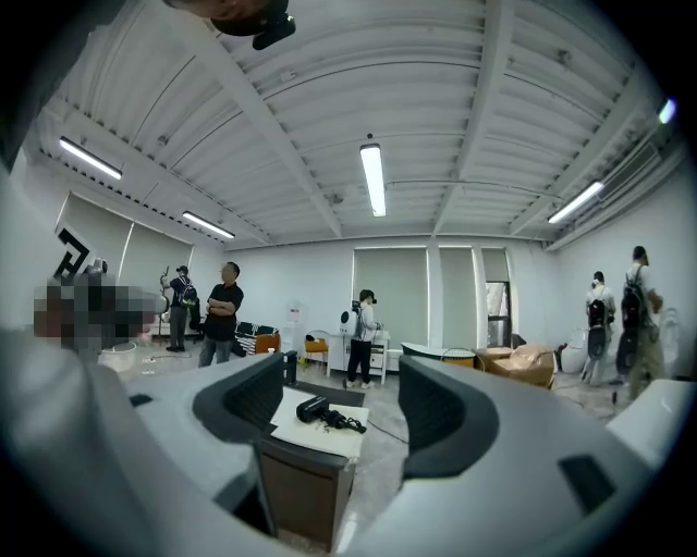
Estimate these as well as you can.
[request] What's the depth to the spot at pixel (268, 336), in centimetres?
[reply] 322.2cm
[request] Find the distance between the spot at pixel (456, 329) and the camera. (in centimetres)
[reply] 272.0cm
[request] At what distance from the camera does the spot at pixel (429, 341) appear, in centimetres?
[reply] 282.2cm
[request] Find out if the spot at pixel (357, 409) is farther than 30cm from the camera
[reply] yep
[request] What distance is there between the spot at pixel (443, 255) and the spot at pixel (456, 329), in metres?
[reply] 1.523m
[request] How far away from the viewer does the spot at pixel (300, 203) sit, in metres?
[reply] 2.625m
